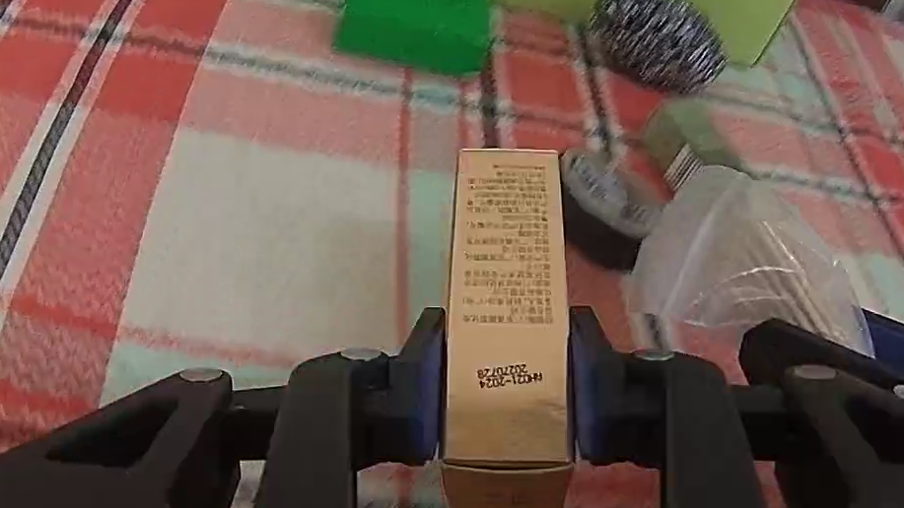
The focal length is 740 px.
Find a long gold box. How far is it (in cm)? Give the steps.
Position in the image: (507, 268)
Opposite edges: (445, 335), (568, 335)
Size in the image = 568 − 445 = 123 px
Physical size ≈ 2.2 cm
Distance = focal length × physical size ÷ size in the image = 740 × 2.2 ÷ 123 = 13.2 cm
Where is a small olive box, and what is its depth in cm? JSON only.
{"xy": [692, 135], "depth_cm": 28.2}
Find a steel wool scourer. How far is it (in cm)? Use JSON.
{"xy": [655, 41], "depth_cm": 31.5}
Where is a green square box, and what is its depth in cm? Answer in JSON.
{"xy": [416, 7], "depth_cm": 28.9}
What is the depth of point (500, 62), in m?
0.314
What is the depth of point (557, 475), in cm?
10.8
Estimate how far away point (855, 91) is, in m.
0.412
